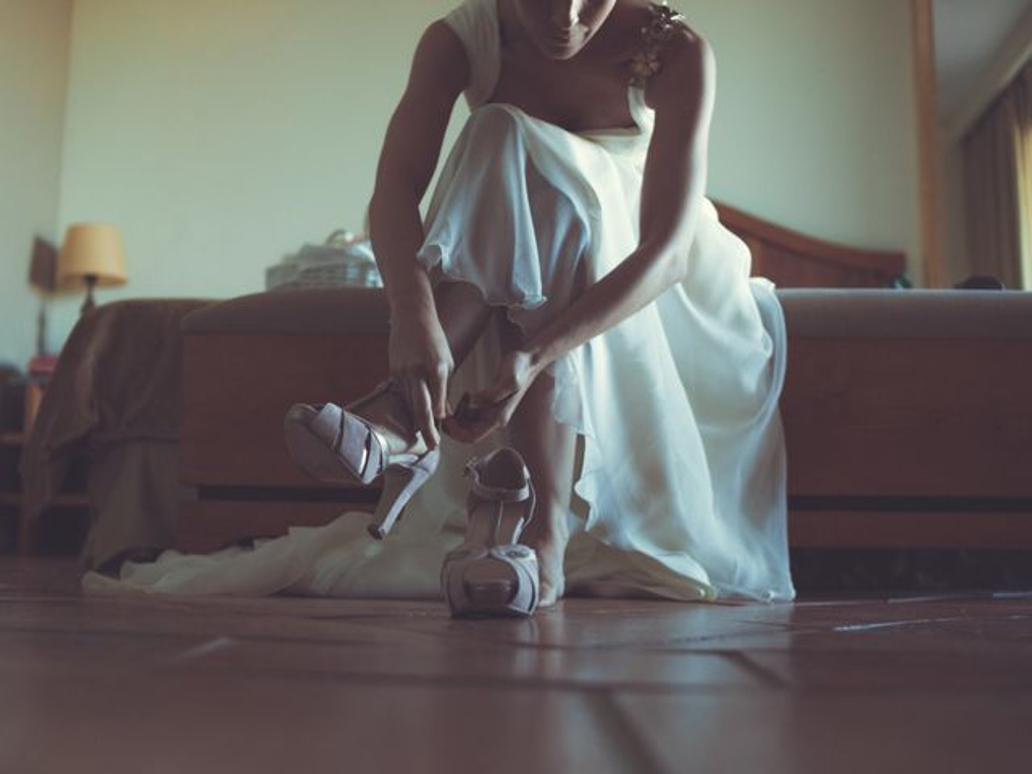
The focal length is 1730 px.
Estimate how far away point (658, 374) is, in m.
2.669
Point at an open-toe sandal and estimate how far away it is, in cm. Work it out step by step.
Location: (494, 542)
Opposite edges: (484, 616), (503, 449)
Size in the image = √((503 - 484)² + (616 - 449)²) = 168 px
Real size ≈ 21.3 cm
Distance from the camera = focal length · real size / size in the image = 1730 · 21.3 / 168 = 219.3 cm
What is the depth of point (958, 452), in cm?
300.7
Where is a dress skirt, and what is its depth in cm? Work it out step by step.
Location: (608, 391)
Opposite edges: (95, 589), (749, 260)
Size in the image = √((749 - 95)² + (589 - 260)²) = 732 px
Real size ≈ 112.1 cm
Distance from the camera = focal length · real size / size in the image = 1730 · 112.1 / 732 = 264.9 cm
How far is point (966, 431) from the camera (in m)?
3.015
